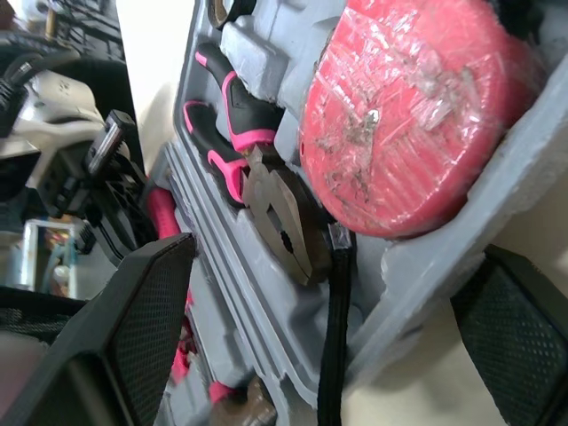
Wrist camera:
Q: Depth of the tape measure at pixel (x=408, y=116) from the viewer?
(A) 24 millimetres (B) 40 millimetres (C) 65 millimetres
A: (C) 65 millimetres
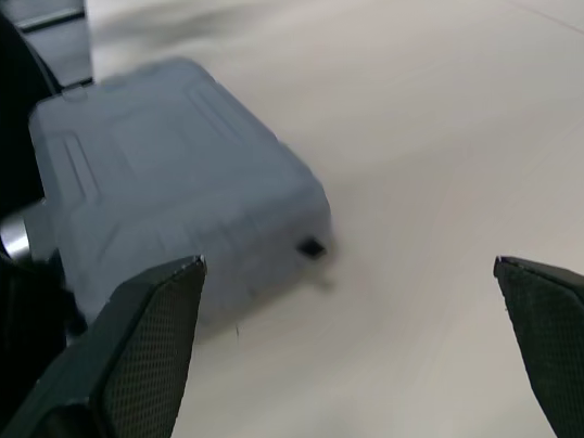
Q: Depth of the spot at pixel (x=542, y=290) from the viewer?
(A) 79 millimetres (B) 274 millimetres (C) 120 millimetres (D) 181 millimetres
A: (A) 79 millimetres
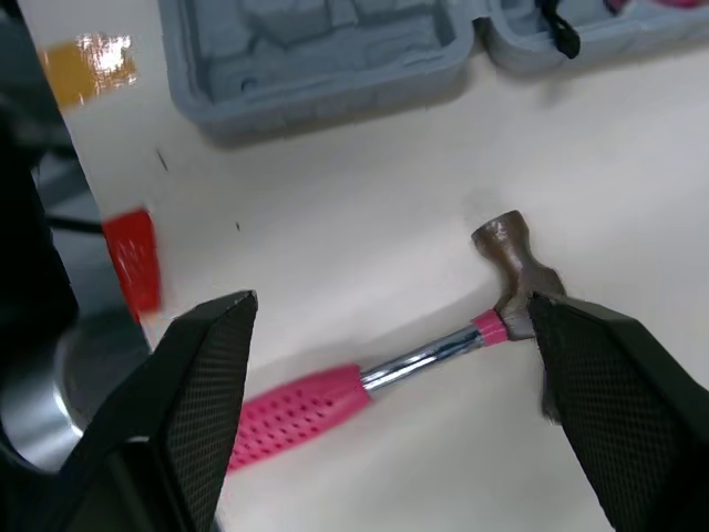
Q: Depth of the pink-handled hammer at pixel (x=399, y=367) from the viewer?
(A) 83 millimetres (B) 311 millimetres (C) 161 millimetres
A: (C) 161 millimetres
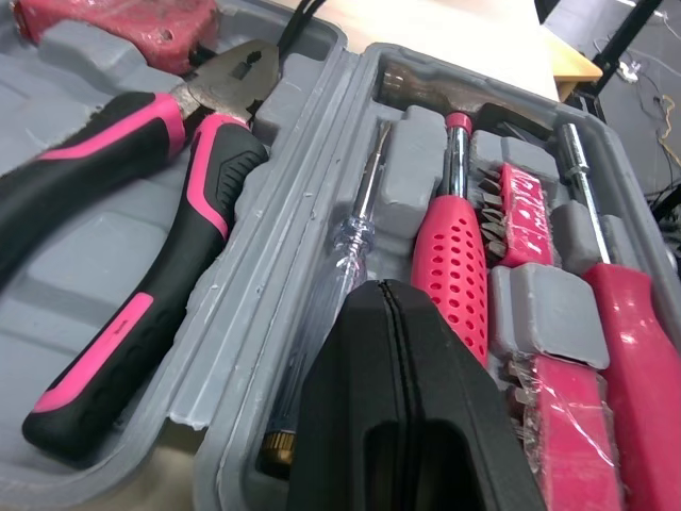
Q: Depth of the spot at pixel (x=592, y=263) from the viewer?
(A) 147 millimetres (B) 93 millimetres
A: (A) 147 millimetres
